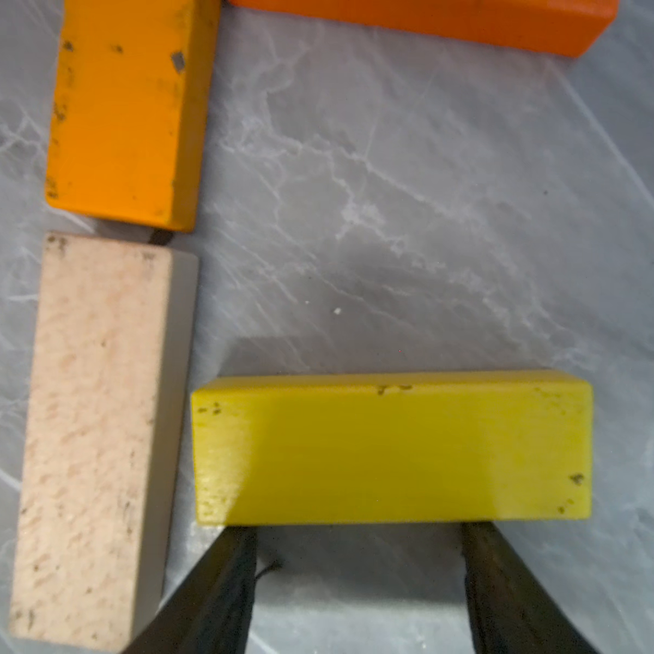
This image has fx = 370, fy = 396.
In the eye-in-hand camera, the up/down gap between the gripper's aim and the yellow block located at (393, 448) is 1.1 in up.
